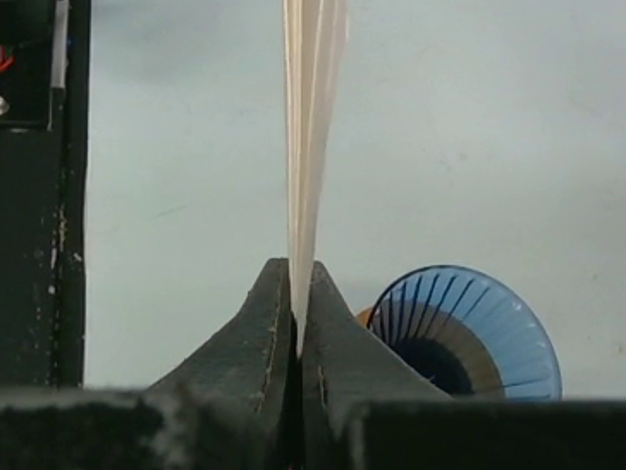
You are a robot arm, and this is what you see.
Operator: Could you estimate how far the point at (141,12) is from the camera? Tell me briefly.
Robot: Roughly 60.0 cm.
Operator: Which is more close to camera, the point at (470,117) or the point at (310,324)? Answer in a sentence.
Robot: I'd say the point at (310,324).
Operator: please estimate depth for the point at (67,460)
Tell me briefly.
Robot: Approximately 3.3 cm.
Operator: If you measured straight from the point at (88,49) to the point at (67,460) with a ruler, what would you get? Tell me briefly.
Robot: ~59.0 cm
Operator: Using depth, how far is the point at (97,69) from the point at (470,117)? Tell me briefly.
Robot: Close to 34.7 cm.
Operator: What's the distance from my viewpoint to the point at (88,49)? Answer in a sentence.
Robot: The depth is 56.7 cm.
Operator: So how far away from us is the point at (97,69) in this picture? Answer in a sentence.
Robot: I'd say 55.9 cm.
